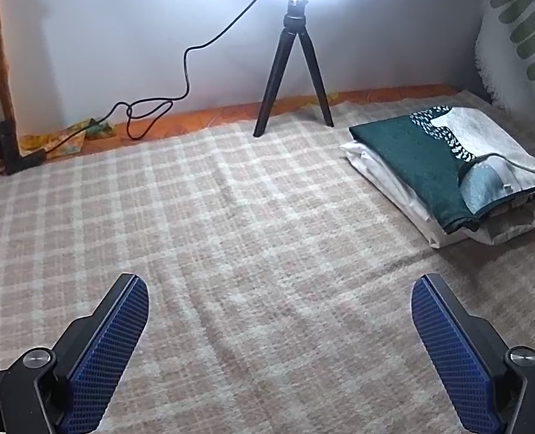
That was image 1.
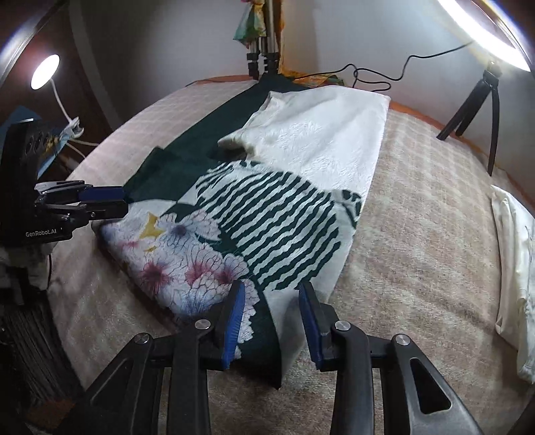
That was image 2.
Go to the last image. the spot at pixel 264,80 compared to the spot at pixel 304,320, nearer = The spot at pixel 304,320.
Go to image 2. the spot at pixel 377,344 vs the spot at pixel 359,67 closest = The spot at pixel 377,344.
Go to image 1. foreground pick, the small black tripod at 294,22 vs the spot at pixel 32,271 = The spot at pixel 32,271.
